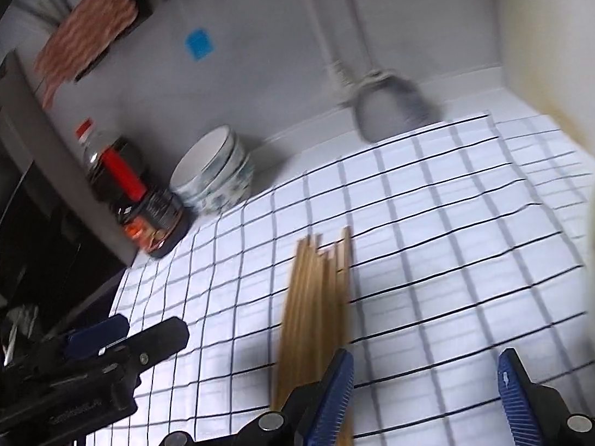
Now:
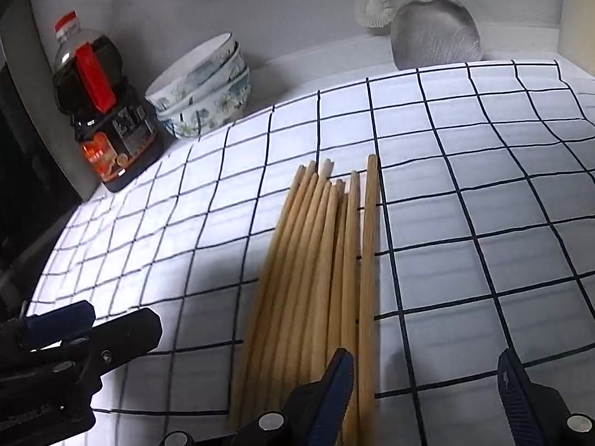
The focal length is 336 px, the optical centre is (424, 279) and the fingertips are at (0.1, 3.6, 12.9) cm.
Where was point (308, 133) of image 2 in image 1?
[302, 211]
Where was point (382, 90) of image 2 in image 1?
[351, 166]
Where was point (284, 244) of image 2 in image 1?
[294, 300]
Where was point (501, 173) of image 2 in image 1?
[434, 231]
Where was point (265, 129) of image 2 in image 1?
[270, 208]
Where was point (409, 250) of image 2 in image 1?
[370, 297]
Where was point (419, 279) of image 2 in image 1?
[376, 317]
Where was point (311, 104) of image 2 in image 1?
[301, 184]
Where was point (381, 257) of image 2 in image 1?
[353, 304]
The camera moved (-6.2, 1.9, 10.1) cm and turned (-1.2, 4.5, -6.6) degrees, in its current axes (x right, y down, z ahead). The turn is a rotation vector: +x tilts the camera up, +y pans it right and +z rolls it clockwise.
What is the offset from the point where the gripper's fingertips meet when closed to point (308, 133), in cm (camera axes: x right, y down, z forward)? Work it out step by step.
Same point in image 1: (302, 211)
Lens distortion: too large to triangulate
Depth ≈ 25.5 cm
Right of the camera ≈ -10.0 cm
Down from the camera ≈ -12.5 cm
From the fingertips = (right, down, depth) − fingertips = (-10.0, -12.5, 25.5) − (0.1, 3.6, 12.9) = (-10.1, -16.1, 12.6) cm
Is that point where the fingertips would close? no
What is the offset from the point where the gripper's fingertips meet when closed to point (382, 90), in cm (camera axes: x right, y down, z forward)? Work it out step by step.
Same point in image 1: (351, 166)
Lens distortion: too large to triangulate
Depth ≈ 26.8 cm
Right of the camera ≈ -3.9 cm
Down from the camera ≈ -17.2 cm
From the fingertips = (right, down, depth) − fingertips = (-3.9, -17.2, 26.8) − (0.1, 3.6, 12.9) = (-4.0, -20.8, 13.9) cm
Is that point where the fingertips would close? no
